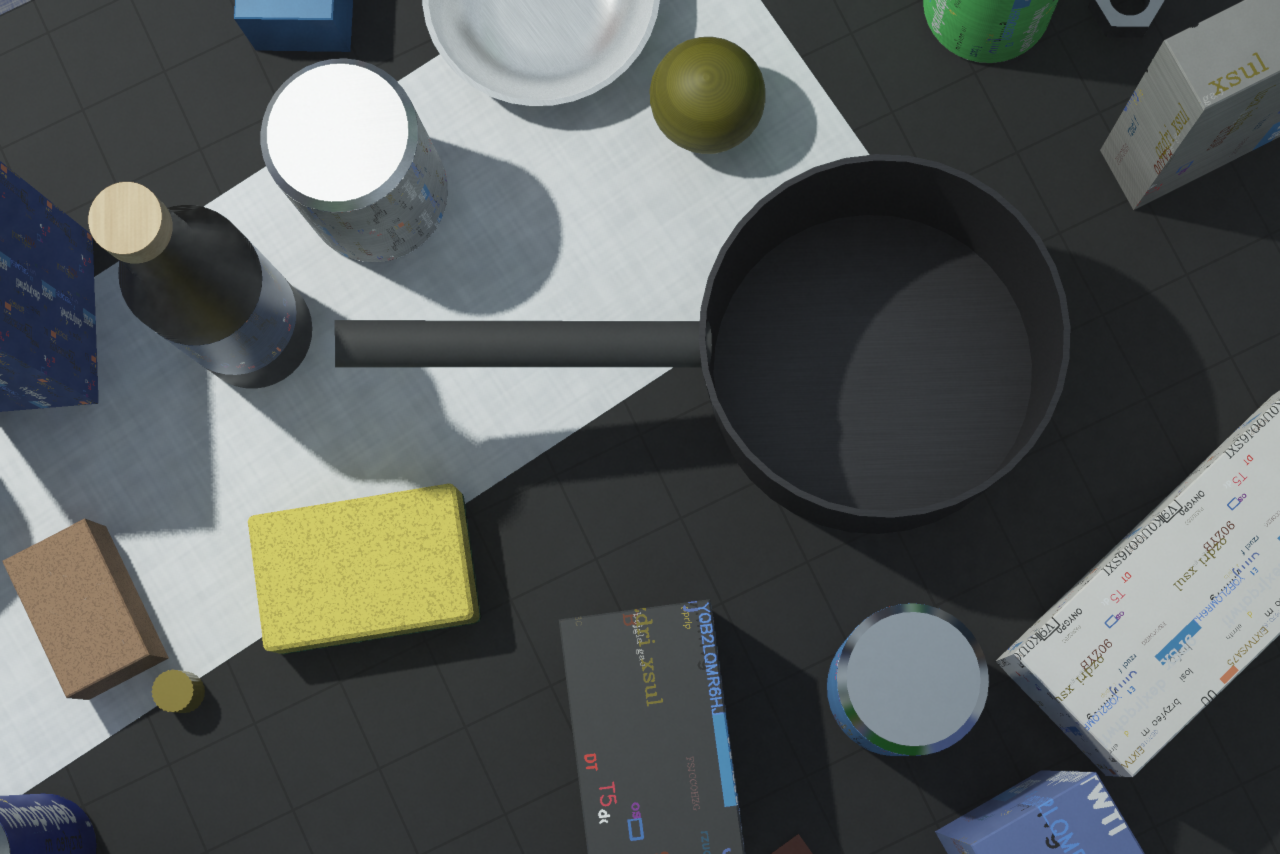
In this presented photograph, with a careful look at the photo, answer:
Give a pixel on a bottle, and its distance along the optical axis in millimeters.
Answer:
(203,286), 929 millimeters

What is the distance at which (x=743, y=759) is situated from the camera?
1.049 m

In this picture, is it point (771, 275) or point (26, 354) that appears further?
point (771, 275)

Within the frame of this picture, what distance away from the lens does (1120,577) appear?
97.9cm

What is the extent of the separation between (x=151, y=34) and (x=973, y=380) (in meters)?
0.463

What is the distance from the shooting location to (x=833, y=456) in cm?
106.5

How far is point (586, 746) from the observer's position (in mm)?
979

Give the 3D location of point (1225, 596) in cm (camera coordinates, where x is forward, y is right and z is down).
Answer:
(97.6, 26.7, 7.7)

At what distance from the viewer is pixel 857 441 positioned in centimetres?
106.6

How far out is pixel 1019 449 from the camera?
39.19 inches

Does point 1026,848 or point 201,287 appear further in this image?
point 201,287

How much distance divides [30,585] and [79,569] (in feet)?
0.082

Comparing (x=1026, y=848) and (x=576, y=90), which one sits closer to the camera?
(x=1026, y=848)

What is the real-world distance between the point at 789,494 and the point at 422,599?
187 mm

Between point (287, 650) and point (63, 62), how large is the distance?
1.102 feet

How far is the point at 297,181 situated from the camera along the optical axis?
0.990 metres

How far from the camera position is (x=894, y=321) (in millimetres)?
1074

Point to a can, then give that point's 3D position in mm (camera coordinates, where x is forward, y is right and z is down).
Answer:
[355, 159], at (991, -132, -124)

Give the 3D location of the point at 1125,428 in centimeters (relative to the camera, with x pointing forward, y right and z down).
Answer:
(106.5, 24.2, 0.1)
